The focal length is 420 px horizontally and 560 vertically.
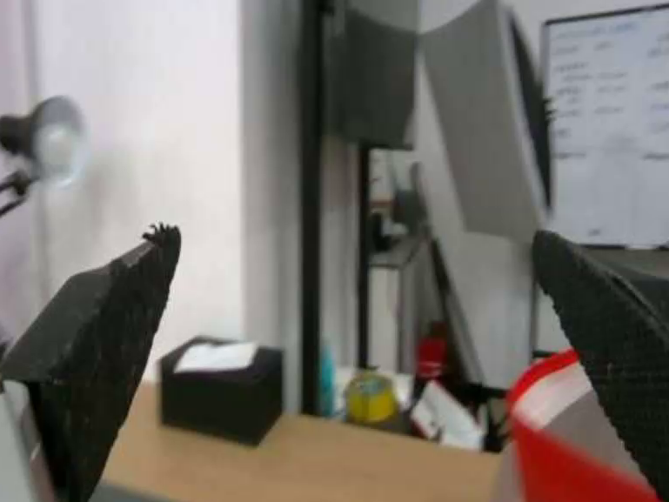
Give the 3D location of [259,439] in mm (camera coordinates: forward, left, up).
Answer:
(736, 130, -247)

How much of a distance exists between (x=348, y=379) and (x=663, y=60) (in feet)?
7.839

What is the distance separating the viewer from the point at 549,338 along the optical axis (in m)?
2.889

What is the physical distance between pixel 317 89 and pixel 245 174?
0.193m

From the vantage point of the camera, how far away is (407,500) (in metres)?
0.620

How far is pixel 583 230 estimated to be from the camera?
2571mm

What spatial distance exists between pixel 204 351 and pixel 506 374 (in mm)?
2732

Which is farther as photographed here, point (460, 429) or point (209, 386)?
point (460, 429)

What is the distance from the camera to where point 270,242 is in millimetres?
938

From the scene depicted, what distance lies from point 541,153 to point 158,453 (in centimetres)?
150.1

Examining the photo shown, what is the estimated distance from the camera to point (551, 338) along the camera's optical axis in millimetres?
2884

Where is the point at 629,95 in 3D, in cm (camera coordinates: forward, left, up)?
(246.0, -169.9, 67.4)

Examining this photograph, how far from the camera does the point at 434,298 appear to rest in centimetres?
304.2

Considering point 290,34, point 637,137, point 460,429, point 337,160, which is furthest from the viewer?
point 637,137

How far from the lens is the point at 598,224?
2.552m

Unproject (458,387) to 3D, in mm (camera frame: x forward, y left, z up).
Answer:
(2993, -867, -718)

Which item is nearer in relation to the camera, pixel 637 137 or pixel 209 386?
pixel 209 386

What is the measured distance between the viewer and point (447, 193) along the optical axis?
2992 mm

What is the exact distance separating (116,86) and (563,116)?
2518mm

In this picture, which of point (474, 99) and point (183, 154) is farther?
point (474, 99)

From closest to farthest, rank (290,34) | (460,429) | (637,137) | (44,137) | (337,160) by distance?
1. (44,137)
2. (290,34)
3. (337,160)
4. (460,429)
5. (637,137)

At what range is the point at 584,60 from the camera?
250.8 cm

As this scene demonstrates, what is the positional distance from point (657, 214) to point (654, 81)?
0.568 m
